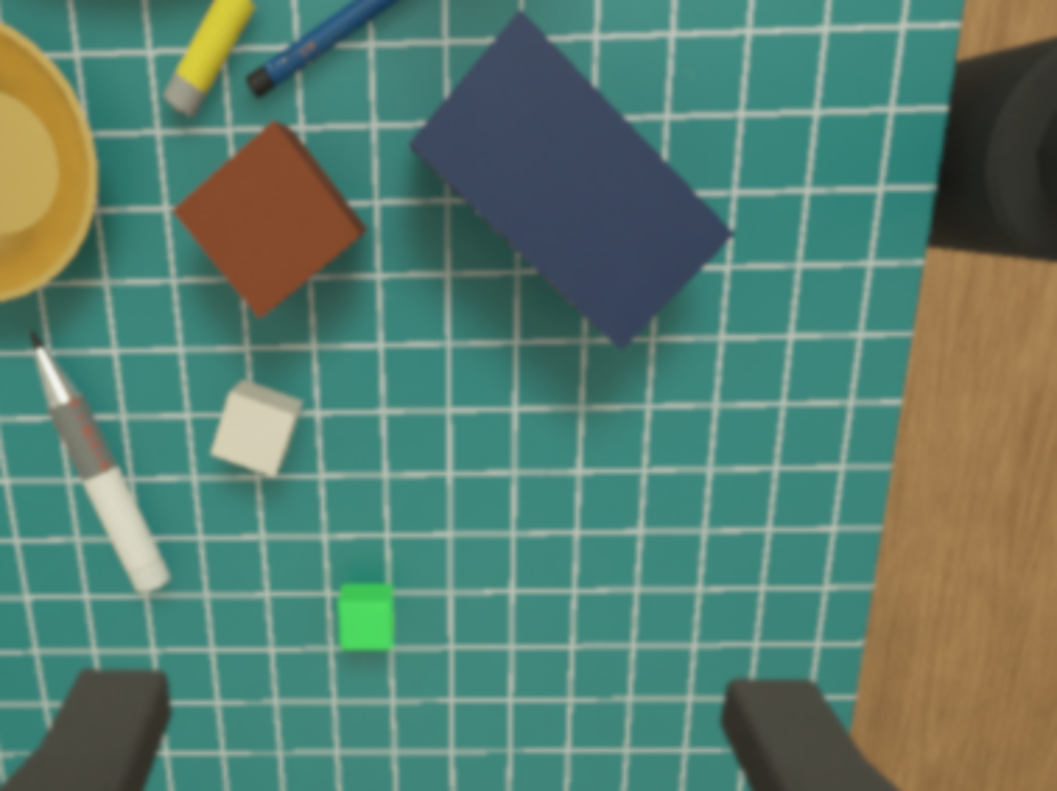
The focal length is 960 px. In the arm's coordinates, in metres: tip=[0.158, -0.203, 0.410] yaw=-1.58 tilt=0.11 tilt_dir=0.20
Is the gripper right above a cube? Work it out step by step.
Cube: at (255, 426)
Spot straight below the gripper: (434, 318)
Gap right in the image: about -0.077 m
Gap up in the image: about -0.044 m
Image right, in the arm's axes = (cos(yaw), sin(yaw)) = (cos(-1.58), sin(-1.58)) = (-0.009, -1.000)
Image up, in the arm's axes = (-sin(yaw), cos(yaw)) = (1.000, -0.009)
Move = gap right * image right + gap up * image up = -0.077 * (-0.009, -1.000) + (-0.044) * (1.000, -0.009) = (-0.043, 0.077) m
Target = tip + move = (0.158, -0.203) + (-0.043, 0.077) = (0.115, -0.126) m
Distance to move = sqrt((-0.043)^2 + 0.077^2) = 0.088 m
Lined up (within 0.02 m)? 0.088 >= 0.02, so no
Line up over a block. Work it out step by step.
Block: at (569, 183)
Spot straight below the gripper: (434, 318)
Gap right in the image: about 0.047 m
Gap up in the image: about 0.057 m
Image right, in the arm's axes = (cos(yaw), sin(yaw)) = (cos(-1.58), sin(-1.58)) = (-0.009, -1.000)
Image up, in the arm's axes = (-sin(yaw), cos(yaw)) = (1.000, -0.009)
Move = gap right * image right + gap up * image up = 0.047 * (-0.009, -1.000) + 0.057 * (1.000, -0.009) = (0.057, -0.048) m
Target = tip + move = (0.158, -0.203) + (0.057, -0.048) = (0.215, -0.251) m
Distance to move = sqrt(0.057^2 + (-0.048)^2) = 0.075 m
Already lined up (within 0.02 m)? 0.075 >= 0.02, so no
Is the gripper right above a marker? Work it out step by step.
Marker: at (99, 473)
Spot straight below the gripper: (434, 318)
Gap right in the image: about -0.152 m
Gap up in the image: about -0.071 m
Image right, in the arm's axes = (cos(yaw), sin(yaw)) = (cos(-1.58), sin(-1.58)) = (-0.009, -1.000)
Image up, in the arm's axes = (-sin(yaw), cos(yaw)) = (1.000, -0.009)
Move = gap right * image right + gap up * image up = -0.152 * (-0.009, -1.000) + (-0.071) * (1.000, -0.009) = (-0.070, 0.153) m
Target = tip + move = (0.158, -0.203) + (-0.070, 0.153) = (0.088, -0.050) m
Distance to move = sqrt((-0.070)^2 + 0.153^2) = 0.168 m
Lined up (within 0.02 m)? 0.168 >= 0.02, so no
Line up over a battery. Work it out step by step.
Battery: at (208, 51)
Spot straight below the gripper: (434, 318)
Gap right in the image: about -0.093 m
Gap up in the image: about 0.104 m
Image right, in the arm's axes = (cos(yaw), sin(yaw)) = (cos(-1.58), sin(-1.58)) = (-0.009, -1.000)
Image up, in the arm's axes = (-sin(yaw), cos(yaw)) = (1.000, -0.009)
Move = gap right * image right + gap up * image up = -0.093 * (-0.009, -1.000) + 0.104 * (1.000, -0.009) = (0.105, 0.092) m
Target = tip + move = (0.158, -0.203) + (0.105, 0.092) = (0.263, -0.111) m
Distance to move = sqrt(0.105^2 + 0.092^2) = 0.140 m
Already lined up (within 0.02 m)? 0.140 >= 0.02, so no
